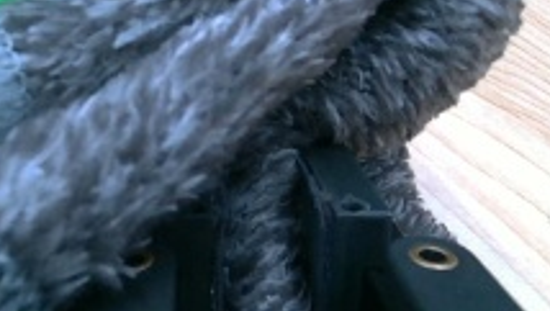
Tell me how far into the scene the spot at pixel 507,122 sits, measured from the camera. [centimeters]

22 cm

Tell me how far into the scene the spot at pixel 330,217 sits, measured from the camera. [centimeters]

8 cm

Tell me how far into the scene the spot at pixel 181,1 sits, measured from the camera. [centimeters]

7 cm

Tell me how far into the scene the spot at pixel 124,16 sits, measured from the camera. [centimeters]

7 cm

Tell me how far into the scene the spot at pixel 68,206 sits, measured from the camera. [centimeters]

6 cm

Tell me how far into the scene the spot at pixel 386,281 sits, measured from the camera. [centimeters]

7 cm

